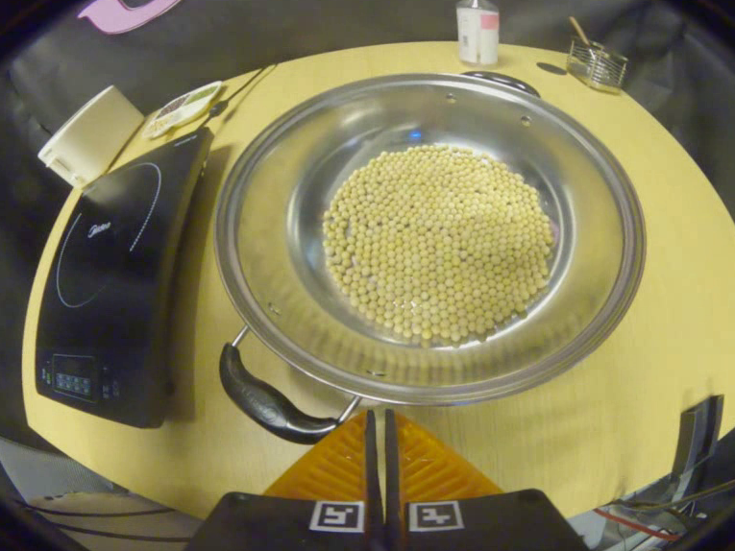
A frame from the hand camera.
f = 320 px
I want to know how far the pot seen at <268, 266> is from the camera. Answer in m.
0.203 meters
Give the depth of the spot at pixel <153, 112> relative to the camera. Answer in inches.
19.5 inches
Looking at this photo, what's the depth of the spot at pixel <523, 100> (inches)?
7.5 inches
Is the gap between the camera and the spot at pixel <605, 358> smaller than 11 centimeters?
no
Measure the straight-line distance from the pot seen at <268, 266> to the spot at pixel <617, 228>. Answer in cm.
23.6 centimeters
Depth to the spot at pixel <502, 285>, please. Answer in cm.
20.2 centimeters
